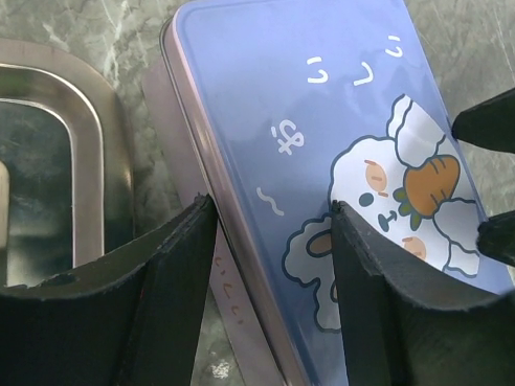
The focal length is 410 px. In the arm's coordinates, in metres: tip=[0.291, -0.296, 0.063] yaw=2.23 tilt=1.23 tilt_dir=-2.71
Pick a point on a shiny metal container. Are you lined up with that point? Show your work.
Shiny metal container: at (45, 185)
Going straight down, the gripper lands at: (273, 208)
Gap right in the image ≈ -0.072 m
Gap up in the image ≈ 0.008 m
Image right, in the arm's axes = (cos(yaw), sin(yaw)) = (cos(2.23), sin(2.23)) = (-0.612, 0.790)
Image up, in the arm's axes = (-sin(yaw), cos(yaw)) = (-0.790, -0.612)
Move = gap right · image right + gap up · image up = -0.072 · (-0.612, 0.790) + 0.008 · (-0.790, -0.612) = (0.038, -0.062) m
Goal = tip + move = (0.291, -0.296) + (0.038, -0.062) = (0.329, -0.358) m
Length of the move = √(0.038² + (-0.062)²) = 0.073 m
Lined up (within 0.02 m)? 0.073 ≥ 0.02, so no
